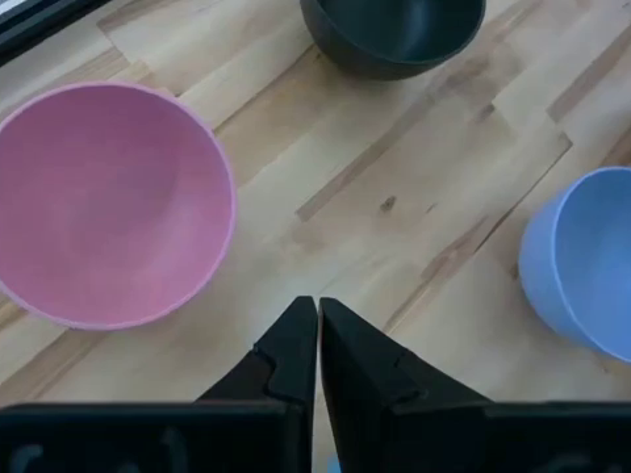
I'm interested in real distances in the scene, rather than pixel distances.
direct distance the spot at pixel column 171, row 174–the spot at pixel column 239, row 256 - 80 millimeters
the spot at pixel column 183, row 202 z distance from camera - 304 millimeters
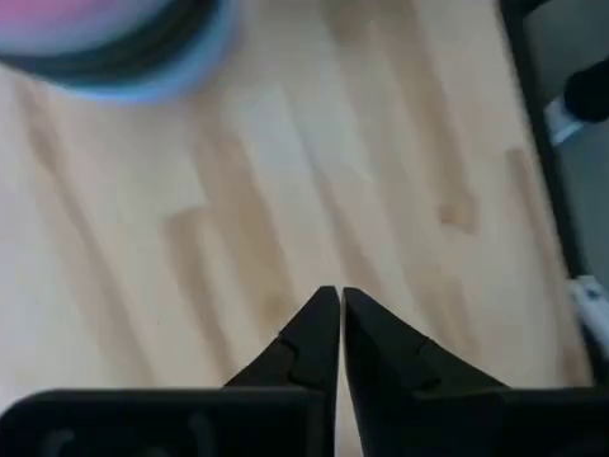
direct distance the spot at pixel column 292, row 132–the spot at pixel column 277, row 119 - 16 millimeters
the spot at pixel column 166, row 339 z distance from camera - 339 millimeters
